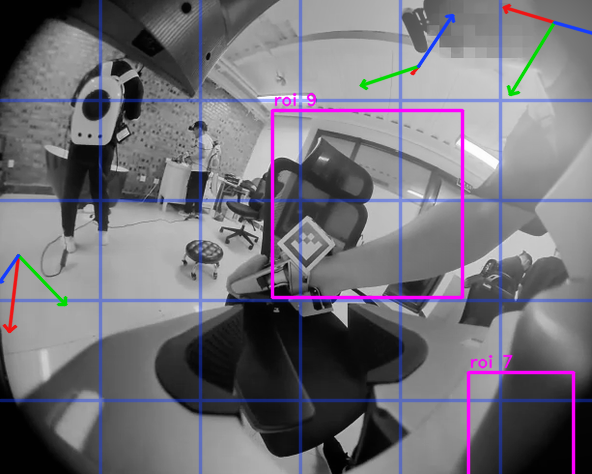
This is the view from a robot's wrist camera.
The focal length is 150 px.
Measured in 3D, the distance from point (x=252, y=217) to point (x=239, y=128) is 8.1 feet.
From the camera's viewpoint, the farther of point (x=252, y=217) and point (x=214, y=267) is point (x=252, y=217).
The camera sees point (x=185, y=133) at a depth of 6.4 feet.
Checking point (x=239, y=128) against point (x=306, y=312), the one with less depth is point (x=306, y=312).
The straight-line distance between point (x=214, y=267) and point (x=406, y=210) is 10.8 feet.
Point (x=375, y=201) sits 8.7 feet from the camera.
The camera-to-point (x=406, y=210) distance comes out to 7.9 feet.
